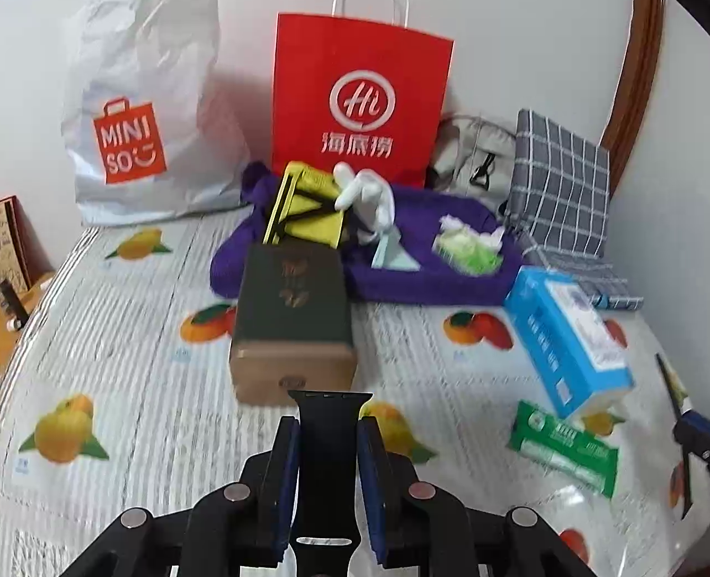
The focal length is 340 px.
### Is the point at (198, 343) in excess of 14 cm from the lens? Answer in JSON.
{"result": true}

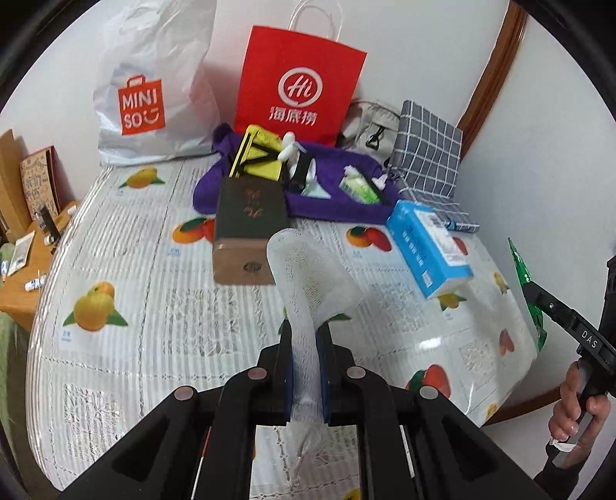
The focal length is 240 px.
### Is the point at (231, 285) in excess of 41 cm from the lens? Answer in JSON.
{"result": false}

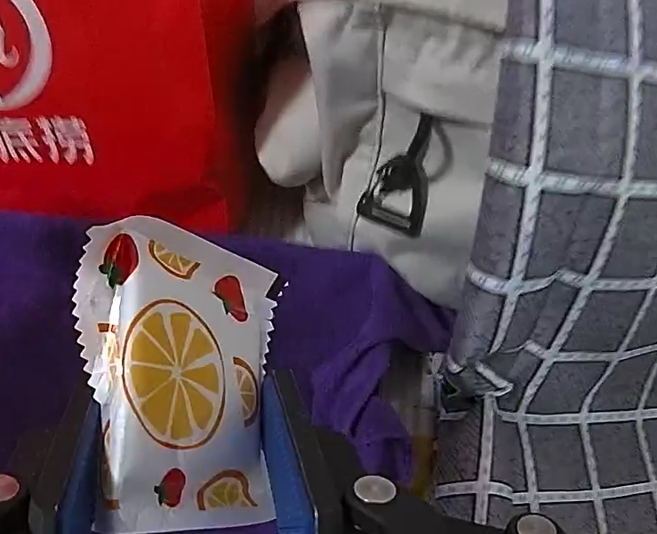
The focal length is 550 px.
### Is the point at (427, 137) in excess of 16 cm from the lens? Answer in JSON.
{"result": true}

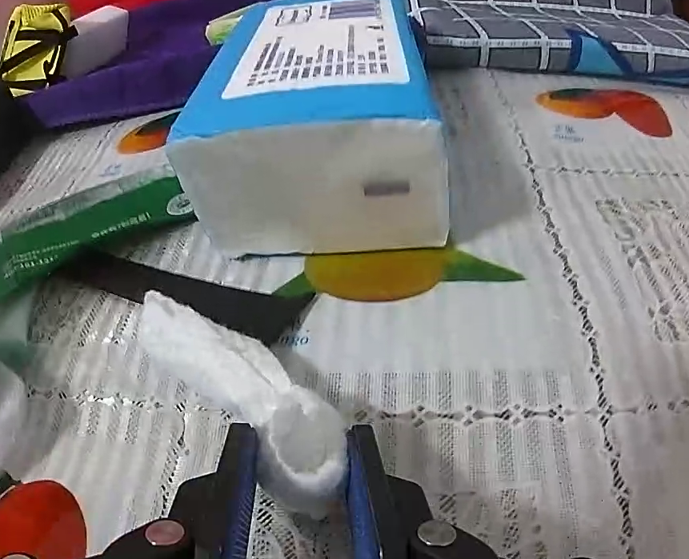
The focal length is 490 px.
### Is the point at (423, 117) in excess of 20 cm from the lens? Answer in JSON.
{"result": false}

